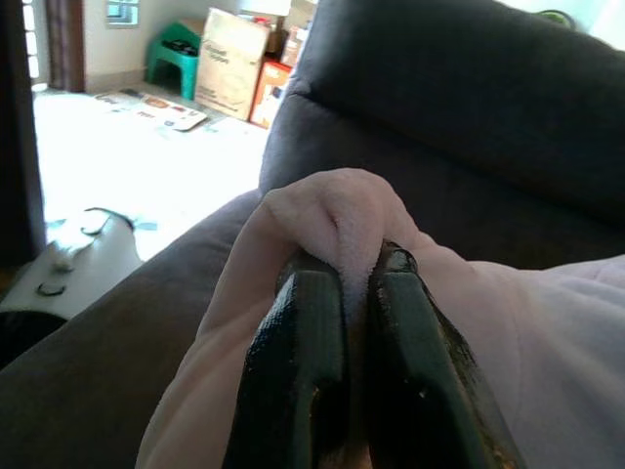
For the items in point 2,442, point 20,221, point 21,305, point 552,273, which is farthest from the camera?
point 20,221

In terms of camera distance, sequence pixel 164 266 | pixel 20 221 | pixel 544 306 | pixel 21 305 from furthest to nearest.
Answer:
pixel 20 221, pixel 21 305, pixel 164 266, pixel 544 306

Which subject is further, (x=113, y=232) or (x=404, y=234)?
(x=113, y=232)

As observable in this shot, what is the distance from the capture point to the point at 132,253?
0.94 m

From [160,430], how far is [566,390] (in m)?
0.10

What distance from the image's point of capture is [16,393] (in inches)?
11.15

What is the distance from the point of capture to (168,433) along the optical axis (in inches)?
3.68

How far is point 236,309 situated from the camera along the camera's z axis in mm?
112

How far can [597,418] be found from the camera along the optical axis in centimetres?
9.7

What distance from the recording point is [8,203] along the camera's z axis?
902mm

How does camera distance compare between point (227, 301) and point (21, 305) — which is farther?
point (21, 305)

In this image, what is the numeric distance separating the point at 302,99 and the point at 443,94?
0.670 feet

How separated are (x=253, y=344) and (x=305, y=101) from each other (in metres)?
0.57

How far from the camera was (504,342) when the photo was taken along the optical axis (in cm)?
10.6

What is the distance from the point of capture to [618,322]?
0.387 ft

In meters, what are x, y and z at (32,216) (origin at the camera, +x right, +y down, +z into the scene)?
(-0.646, -0.035, 0.895)

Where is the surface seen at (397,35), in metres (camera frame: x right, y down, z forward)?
(0.109, -0.256, 0.510)

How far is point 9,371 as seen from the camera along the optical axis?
11.82 inches

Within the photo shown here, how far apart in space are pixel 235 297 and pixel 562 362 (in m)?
0.09

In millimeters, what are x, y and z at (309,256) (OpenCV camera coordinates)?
(-1, 5, 84)

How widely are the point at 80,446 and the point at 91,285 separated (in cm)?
62.5

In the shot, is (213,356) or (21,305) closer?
(213,356)

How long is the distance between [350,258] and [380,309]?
1.5 cm
